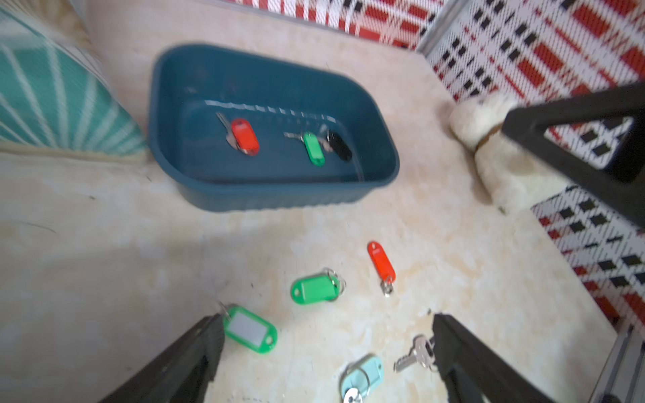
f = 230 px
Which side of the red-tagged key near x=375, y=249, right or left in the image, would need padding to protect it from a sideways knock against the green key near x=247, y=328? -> left
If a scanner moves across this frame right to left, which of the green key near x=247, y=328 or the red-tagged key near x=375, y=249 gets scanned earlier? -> the red-tagged key
